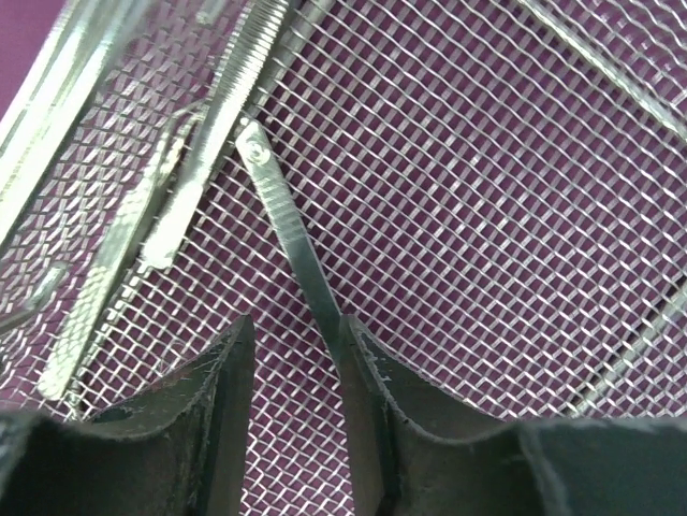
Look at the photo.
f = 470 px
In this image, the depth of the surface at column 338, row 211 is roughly 15.4 centimetres.
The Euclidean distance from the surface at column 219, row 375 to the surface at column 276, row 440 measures 8.6 centimetres.
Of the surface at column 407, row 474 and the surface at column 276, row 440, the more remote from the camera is the surface at column 276, row 440.
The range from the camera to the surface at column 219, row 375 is 9.3 centimetres.
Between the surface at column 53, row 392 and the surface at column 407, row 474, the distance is 14.8 centimetres.
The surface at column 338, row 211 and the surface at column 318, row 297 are 3.0 centimetres apart.
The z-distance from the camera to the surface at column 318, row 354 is 16.4 centimetres.
